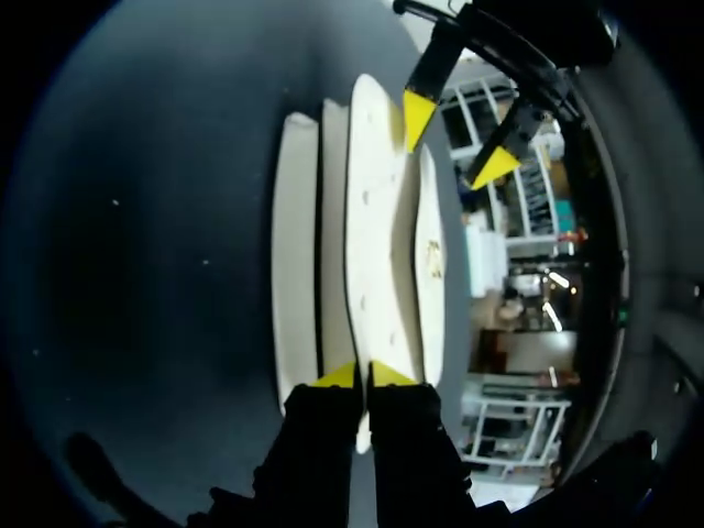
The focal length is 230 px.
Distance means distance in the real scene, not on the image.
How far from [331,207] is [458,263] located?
355mm

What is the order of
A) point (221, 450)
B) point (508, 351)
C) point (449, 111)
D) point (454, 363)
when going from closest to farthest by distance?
point (221, 450) → point (454, 363) → point (449, 111) → point (508, 351)

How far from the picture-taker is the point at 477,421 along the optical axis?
2750 millimetres

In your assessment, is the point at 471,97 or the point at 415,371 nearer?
the point at 415,371

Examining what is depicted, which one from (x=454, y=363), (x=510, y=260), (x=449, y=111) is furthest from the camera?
(x=449, y=111)

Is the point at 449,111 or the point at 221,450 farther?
the point at 449,111

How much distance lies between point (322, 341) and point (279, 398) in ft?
0.150

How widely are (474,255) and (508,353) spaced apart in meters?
3.408

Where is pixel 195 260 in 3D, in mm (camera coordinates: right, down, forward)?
(-78, -6, 88)

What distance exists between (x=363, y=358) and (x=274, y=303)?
58mm

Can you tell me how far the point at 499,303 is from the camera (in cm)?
389.5

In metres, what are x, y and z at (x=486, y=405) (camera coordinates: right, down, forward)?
(1.692, 1.807, 2.505)

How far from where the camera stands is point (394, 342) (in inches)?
4.99

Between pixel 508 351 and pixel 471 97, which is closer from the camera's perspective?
pixel 471 97

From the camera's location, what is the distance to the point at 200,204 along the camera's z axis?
89 millimetres

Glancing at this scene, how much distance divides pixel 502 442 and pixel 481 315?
2.427 metres

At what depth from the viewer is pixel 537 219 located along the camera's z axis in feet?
6.649

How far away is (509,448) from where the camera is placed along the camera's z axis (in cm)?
238.0

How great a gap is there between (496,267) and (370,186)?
1.719 m

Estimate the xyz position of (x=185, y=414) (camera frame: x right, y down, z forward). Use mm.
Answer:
(-85, 68, 72)

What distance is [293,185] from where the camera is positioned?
0.132 meters

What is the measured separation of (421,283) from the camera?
0.462 feet

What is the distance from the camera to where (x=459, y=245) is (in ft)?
1.466
